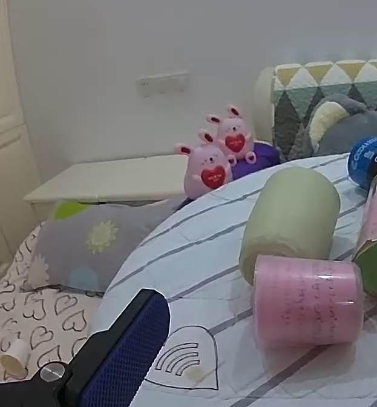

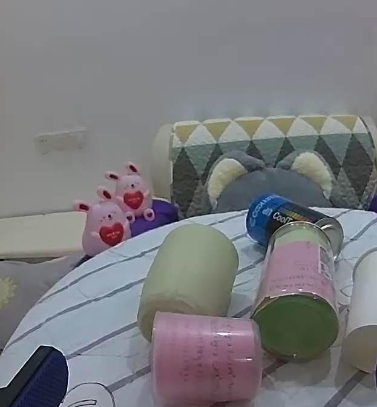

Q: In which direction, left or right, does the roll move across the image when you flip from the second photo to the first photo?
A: Right
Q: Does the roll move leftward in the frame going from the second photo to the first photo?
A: No
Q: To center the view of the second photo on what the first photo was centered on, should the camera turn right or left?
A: Left
